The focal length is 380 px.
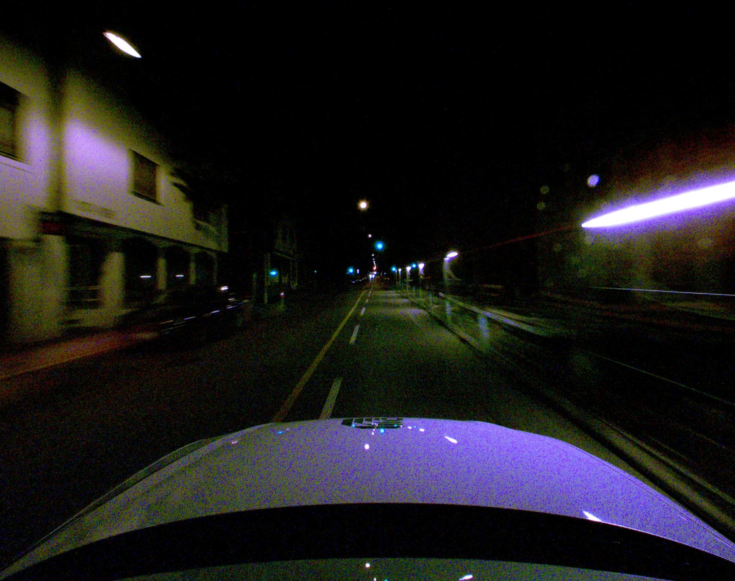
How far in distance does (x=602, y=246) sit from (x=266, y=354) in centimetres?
1945

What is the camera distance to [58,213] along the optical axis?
959cm

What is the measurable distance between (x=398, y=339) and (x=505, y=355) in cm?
280

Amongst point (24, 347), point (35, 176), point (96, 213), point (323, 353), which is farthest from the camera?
point (96, 213)

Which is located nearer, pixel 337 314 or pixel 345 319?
pixel 345 319

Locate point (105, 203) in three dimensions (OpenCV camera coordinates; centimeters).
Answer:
(-762, -250, 1085)

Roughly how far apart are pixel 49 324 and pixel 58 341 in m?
0.71

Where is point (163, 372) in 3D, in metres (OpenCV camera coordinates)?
(-3.48, 1.38, 6.49)

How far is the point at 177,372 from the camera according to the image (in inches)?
257

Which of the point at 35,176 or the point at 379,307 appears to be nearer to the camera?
the point at 35,176

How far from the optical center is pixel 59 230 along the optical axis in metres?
9.19

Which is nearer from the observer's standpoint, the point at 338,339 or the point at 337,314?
the point at 338,339

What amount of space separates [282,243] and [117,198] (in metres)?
21.3

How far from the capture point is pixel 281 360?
711 centimetres

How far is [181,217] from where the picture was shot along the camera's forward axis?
1511 centimetres

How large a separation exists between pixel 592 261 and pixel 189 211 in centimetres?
2087

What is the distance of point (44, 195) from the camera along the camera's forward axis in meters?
9.35

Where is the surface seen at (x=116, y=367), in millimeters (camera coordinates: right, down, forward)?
(-4638, 1388, 7012)

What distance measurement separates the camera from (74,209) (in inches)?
383

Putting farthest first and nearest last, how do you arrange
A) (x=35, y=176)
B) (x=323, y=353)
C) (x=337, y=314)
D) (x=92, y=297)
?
(x=337, y=314)
(x=92, y=297)
(x=35, y=176)
(x=323, y=353)

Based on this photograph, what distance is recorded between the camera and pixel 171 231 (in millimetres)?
14319

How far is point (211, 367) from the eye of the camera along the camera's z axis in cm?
681

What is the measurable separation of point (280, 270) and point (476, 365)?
91.7 ft
